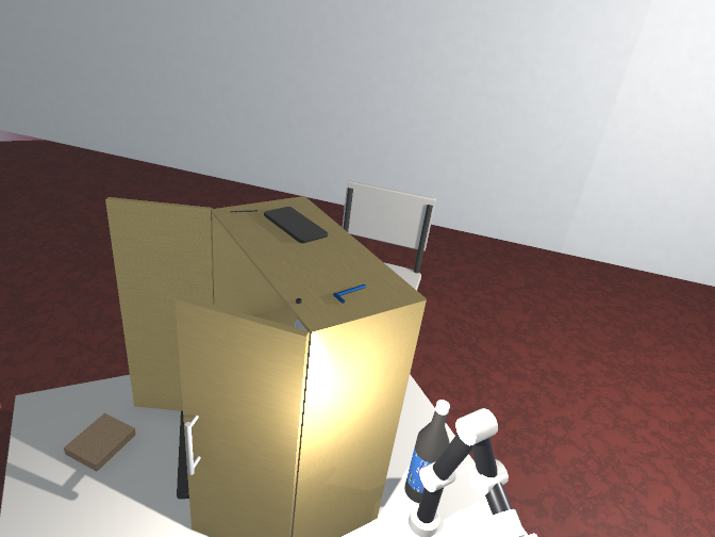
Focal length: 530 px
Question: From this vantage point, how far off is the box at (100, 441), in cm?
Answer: Somewhere near 130.9 centimeters.

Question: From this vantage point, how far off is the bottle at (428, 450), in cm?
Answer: Somewhere near 121.9 centimeters.

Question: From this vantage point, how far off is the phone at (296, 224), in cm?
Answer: Somewhere near 111.5 centimeters.

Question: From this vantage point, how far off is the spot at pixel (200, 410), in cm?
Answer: Somewhere near 96.6 centimeters.

